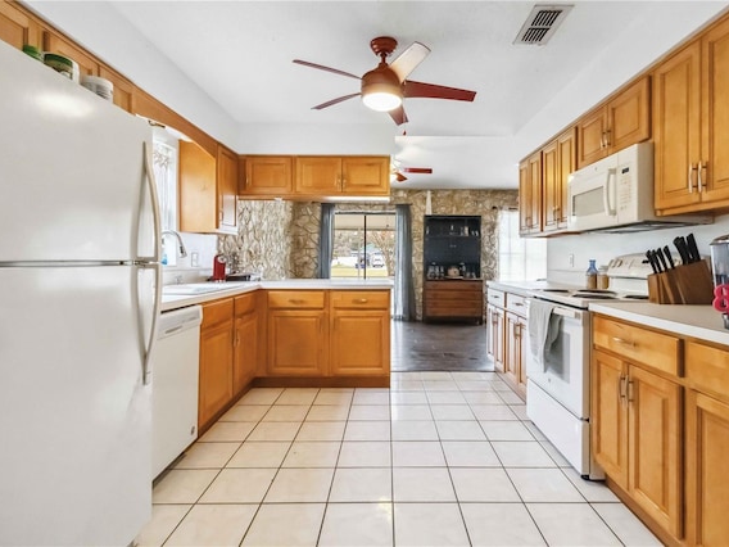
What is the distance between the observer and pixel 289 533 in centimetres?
157

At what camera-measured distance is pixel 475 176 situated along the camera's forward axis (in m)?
6.25

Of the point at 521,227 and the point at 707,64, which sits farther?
the point at 521,227

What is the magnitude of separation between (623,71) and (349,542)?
2813mm

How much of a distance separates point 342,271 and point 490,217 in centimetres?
313

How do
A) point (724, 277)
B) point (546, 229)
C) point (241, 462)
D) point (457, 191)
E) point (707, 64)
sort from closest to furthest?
1. point (724, 277)
2. point (707, 64)
3. point (241, 462)
4. point (546, 229)
5. point (457, 191)

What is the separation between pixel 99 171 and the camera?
1224mm

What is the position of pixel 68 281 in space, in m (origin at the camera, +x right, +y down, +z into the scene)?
(-0.84, 0.02, 1.12)

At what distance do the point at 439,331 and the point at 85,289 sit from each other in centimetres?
555

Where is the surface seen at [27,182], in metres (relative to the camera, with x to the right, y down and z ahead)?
(-0.84, -0.23, 0.99)

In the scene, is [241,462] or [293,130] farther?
[293,130]

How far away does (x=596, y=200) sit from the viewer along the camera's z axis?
93.9 inches

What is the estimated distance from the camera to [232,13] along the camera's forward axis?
206 centimetres

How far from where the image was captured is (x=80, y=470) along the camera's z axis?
3.80ft

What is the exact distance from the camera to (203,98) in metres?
3.07

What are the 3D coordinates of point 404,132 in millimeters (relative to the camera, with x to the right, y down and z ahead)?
(434, -1485, 3988)

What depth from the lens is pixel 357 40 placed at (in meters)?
2.27

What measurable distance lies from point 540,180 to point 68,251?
3456 millimetres

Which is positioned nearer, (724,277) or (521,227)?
(724,277)

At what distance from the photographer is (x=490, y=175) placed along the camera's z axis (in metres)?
6.13

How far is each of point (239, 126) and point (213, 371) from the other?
2405 millimetres

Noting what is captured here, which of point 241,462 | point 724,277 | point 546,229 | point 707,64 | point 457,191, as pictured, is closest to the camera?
point 724,277

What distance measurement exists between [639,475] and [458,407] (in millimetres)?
1445
